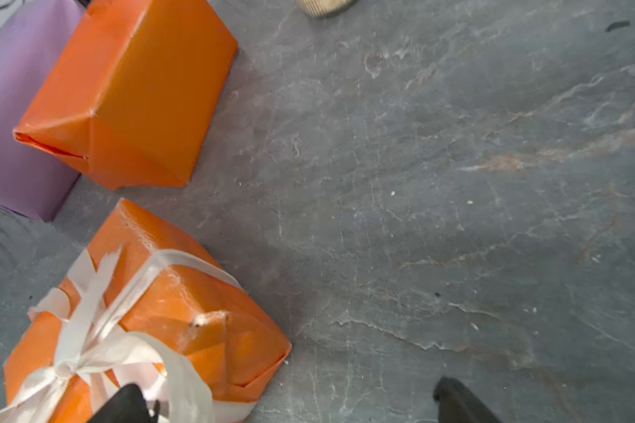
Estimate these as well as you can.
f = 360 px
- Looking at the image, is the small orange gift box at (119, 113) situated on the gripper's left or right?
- Left.
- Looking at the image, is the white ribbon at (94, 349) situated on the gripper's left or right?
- Left.
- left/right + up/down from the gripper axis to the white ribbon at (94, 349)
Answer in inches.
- Left: 4.0in; down: 2.5in.
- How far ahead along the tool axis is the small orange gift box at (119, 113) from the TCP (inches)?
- 8.9in.
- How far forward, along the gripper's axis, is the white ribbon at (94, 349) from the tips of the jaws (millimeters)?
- 70mm.
